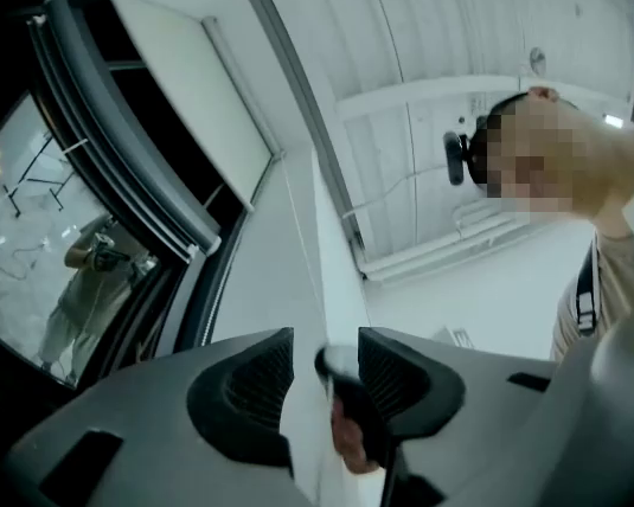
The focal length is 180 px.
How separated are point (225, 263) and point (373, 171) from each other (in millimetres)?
1303

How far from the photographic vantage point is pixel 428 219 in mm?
1681

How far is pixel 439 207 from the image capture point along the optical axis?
1.56 meters

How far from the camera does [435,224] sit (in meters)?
1.73

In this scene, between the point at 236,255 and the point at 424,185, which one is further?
the point at 424,185

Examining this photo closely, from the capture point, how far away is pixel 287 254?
0.37 meters

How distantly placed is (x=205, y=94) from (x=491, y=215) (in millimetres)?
2329

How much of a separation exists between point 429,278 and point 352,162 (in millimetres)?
1474

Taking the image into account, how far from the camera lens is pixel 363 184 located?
54.73 inches

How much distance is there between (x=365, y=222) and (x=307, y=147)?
2.638 feet

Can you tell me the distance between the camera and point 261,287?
0.34 m

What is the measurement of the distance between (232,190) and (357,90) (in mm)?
1038

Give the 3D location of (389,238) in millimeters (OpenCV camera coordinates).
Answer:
(800, -159, 1885)

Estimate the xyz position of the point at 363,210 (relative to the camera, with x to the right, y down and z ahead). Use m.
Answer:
(0.361, -0.338, 1.344)

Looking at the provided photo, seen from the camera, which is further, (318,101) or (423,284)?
(423,284)

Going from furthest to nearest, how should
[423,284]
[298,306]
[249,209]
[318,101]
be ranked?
[423,284]
[318,101]
[249,209]
[298,306]

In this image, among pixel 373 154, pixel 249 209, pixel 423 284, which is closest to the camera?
pixel 249 209

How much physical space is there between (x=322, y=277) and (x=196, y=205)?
0.34 metres

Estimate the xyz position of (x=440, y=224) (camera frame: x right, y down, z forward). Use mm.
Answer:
(1374, -311, 1729)

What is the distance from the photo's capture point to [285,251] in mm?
379

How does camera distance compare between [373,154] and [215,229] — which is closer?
[215,229]

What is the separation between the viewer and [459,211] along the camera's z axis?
1533 millimetres

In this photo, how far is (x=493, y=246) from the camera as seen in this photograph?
1525mm
